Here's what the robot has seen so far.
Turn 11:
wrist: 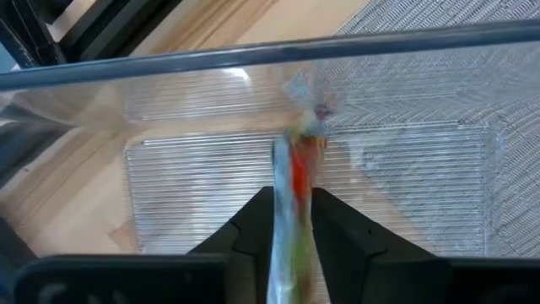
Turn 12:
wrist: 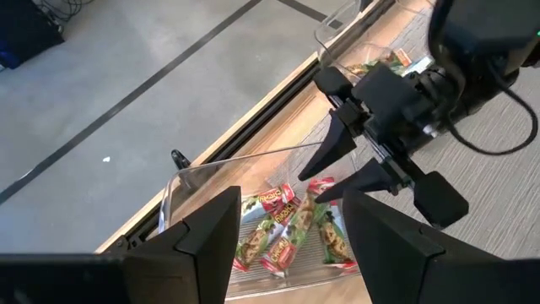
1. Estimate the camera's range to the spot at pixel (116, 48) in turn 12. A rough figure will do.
About 206 cm
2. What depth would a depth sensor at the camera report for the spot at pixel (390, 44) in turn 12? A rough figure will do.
About 53 cm
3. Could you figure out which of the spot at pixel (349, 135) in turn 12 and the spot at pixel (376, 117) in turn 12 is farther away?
The spot at pixel (349, 135) in turn 12
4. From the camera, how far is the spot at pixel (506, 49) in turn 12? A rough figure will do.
About 18 cm
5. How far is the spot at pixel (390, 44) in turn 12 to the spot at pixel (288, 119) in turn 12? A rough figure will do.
About 26 cm
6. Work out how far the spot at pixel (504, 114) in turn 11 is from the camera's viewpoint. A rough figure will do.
About 14 cm
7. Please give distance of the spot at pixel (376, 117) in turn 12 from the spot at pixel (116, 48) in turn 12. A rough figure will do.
About 237 cm
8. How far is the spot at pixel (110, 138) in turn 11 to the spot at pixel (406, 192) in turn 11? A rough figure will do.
About 17 cm
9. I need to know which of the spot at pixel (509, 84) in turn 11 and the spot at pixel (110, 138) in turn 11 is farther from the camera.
The spot at pixel (110, 138) in turn 11
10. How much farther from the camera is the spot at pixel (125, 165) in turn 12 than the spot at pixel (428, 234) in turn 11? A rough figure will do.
140 cm
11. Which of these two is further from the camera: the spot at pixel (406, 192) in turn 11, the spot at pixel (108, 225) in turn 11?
The spot at pixel (108, 225) in turn 11
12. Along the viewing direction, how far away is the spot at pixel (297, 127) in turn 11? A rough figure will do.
About 15 cm
